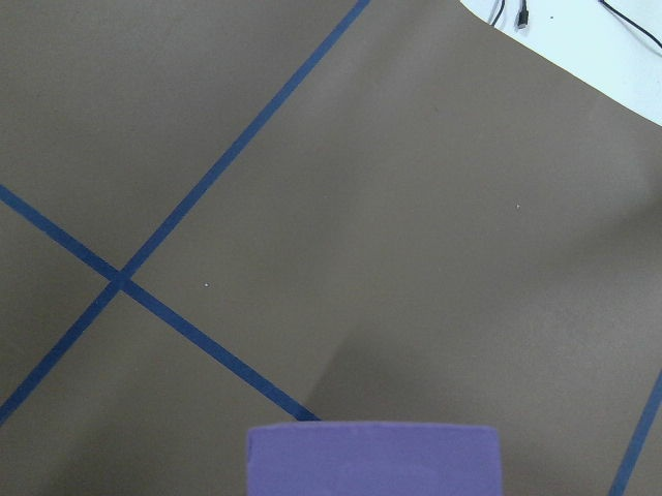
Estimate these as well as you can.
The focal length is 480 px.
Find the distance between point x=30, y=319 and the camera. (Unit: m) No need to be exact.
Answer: 0.36
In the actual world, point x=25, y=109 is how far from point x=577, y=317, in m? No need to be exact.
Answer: 0.49
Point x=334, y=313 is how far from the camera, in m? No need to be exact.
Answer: 0.38
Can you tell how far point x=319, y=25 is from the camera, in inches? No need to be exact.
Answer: 18
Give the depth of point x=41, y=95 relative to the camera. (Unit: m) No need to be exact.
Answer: 0.41
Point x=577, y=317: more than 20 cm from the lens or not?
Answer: Yes.
